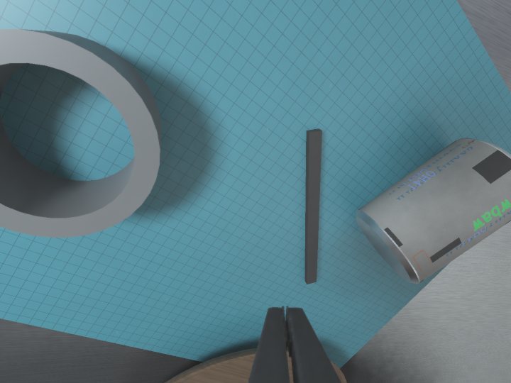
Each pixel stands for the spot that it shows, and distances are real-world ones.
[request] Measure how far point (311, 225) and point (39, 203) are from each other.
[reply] 19.7 centimetres.
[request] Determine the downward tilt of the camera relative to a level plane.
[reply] 59 deg.
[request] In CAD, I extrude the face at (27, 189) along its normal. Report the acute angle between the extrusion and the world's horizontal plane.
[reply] 0 deg.
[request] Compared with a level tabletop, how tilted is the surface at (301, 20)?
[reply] 0 deg.
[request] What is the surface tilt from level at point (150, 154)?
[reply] 0 deg.
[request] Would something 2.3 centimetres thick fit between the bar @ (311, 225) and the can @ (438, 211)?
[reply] Yes.
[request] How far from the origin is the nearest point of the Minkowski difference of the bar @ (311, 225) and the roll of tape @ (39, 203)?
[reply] 10.5 centimetres.
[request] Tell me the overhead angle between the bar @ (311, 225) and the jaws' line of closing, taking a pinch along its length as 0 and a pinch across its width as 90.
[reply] 86 deg.
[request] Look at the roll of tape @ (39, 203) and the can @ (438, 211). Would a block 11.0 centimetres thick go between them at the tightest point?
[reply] Yes.
